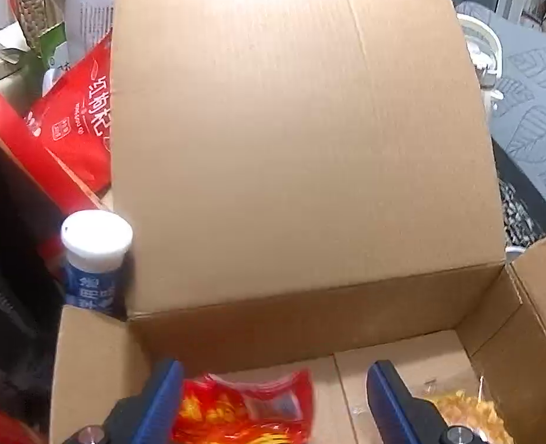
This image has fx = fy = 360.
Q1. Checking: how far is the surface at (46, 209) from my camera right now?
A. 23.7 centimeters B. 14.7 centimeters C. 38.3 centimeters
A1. B. 14.7 centimeters

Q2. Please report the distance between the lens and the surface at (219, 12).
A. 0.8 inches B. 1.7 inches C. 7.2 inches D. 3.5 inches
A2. C. 7.2 inches

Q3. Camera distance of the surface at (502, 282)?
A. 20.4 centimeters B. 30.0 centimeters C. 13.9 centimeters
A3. A. 20.4 centimeters

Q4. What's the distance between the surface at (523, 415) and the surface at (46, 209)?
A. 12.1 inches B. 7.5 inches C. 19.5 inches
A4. A. 12.1 inches

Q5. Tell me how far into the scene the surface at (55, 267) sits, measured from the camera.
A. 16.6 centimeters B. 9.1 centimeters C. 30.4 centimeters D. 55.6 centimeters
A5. A. 16.6 centimeters

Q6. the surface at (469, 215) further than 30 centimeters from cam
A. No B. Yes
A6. A. No

